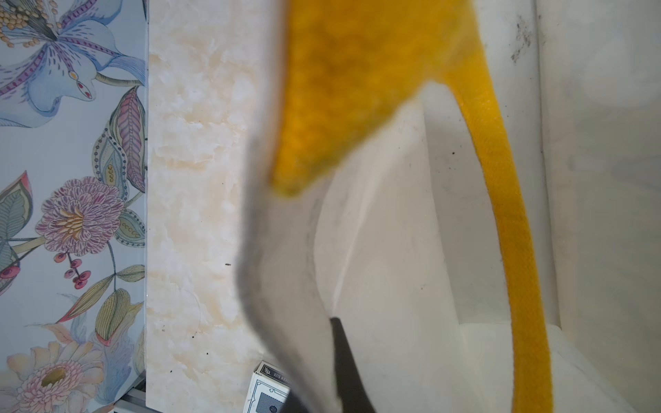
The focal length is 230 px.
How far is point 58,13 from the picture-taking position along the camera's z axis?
0.23 m

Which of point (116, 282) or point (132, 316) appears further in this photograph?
point (132, 316)

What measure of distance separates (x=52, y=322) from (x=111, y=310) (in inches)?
2.48

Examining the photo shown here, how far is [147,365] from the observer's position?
329 millimetres

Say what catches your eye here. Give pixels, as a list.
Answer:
- blurred yellow handle [357,89]

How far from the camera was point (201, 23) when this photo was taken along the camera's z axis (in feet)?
0.81

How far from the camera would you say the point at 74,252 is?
27.9 cm

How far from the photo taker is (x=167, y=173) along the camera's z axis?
0.915ft

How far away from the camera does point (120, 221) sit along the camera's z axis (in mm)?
323

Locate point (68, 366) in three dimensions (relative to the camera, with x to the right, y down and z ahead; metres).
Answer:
(-0.328, 0.196, 0.293)

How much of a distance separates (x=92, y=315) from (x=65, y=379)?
2.86 inches

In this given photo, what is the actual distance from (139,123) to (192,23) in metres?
0.16

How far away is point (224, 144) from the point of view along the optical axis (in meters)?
0.26

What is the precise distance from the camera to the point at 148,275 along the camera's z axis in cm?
30.7

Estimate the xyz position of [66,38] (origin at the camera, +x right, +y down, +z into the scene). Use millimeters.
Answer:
(-270, -159, 239)

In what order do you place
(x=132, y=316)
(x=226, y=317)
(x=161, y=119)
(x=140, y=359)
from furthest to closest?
1. (x=140, y=359)
2. (x=132, y=316)
3. (x=226, y=317)
4. (x=161, y=119)

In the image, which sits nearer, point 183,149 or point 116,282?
point 183,149

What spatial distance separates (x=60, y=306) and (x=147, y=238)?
0.12 meters
